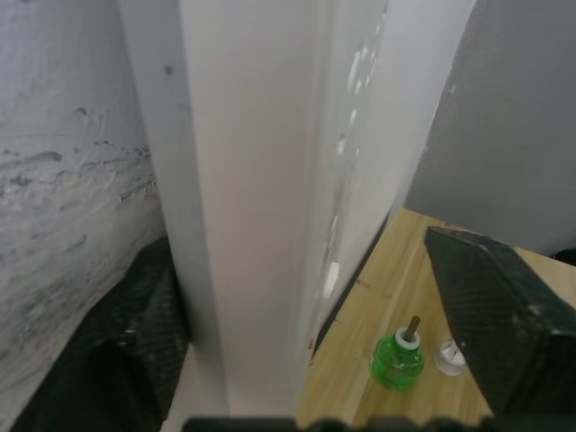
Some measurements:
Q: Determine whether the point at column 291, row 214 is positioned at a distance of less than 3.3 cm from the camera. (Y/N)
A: N
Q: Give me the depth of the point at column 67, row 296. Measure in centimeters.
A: 7.6 cm
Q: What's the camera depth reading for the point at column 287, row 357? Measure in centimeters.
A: 7.9 cm
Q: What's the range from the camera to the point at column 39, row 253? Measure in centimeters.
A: 6.8 cm
